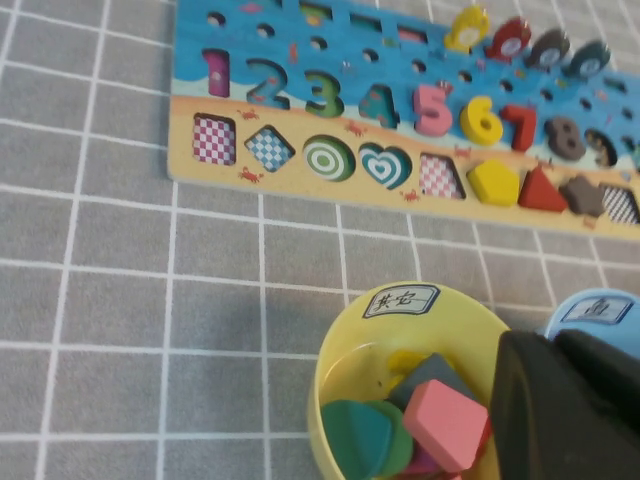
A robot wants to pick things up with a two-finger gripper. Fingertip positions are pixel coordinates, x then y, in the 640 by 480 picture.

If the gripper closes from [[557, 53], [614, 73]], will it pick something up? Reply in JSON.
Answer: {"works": false, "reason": "blocked"}

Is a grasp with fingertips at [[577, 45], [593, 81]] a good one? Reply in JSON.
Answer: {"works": true}

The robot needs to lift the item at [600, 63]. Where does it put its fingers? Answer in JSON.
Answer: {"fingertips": [[582, 43], [589, 83]]}

